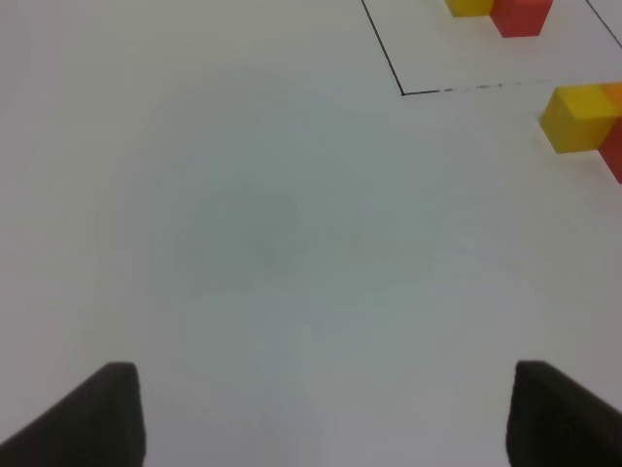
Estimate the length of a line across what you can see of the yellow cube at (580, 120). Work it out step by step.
True size: about 5.5 cm
Opposite edges: (580, 85), (580, 151)
Size in pixels = 151 - 85 = 66 px
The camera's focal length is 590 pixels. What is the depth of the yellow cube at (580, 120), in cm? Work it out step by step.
Depth = focal length * true size / size in pixels = 590 * 5.5 / 66 = 49.2 cm
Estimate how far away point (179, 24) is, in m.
0.60
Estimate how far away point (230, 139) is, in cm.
50.3
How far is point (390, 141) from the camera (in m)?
0.51
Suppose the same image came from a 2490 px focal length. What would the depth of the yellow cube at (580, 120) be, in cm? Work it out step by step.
Depth = focal length * true size / size in pixels = 2490 * 5.5 / 66 = 207.5 cm
